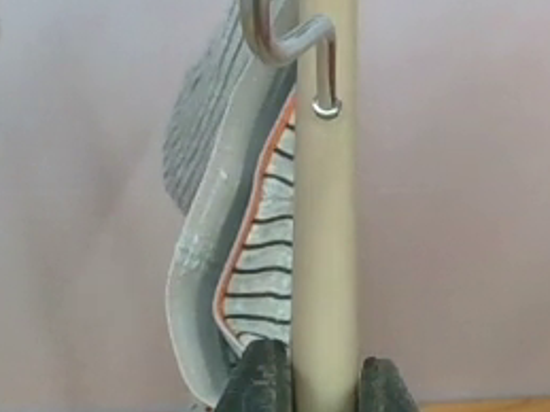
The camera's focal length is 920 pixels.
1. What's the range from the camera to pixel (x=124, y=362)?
66.2 cm.
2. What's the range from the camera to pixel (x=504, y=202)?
57.5 cm.
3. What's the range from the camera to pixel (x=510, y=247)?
60.6 cm.
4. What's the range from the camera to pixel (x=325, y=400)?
12.0 cm.
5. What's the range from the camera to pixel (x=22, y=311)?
61.7 cm.
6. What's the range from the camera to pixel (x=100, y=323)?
63.2 cm.
